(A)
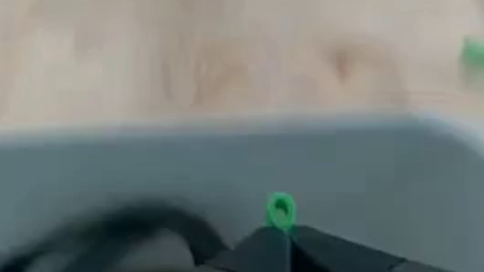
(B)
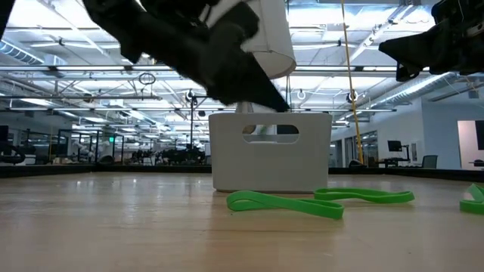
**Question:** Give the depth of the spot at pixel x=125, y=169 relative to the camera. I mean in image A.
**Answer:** 15.8 cm

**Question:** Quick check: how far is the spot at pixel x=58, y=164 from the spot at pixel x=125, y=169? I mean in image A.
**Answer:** 1.8 cm

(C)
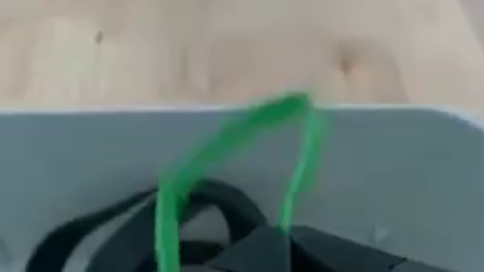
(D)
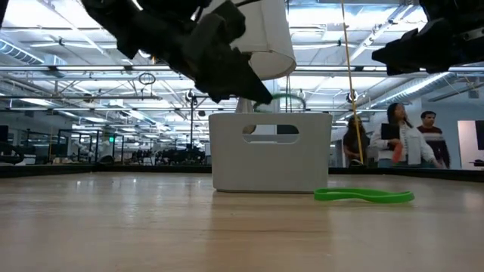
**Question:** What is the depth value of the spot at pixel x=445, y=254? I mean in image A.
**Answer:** 16.0 cm

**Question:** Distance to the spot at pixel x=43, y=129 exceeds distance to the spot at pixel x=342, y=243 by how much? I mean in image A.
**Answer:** 17.3 cm

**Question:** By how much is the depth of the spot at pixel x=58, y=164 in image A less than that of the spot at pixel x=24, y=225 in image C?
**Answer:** 4.9 cm

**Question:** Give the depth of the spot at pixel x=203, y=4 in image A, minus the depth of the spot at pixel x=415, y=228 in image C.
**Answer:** 11.8 cm

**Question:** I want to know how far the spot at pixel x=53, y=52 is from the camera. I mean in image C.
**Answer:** 31.4 cm

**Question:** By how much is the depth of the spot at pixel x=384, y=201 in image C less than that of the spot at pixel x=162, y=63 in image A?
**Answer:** 9.3 cm

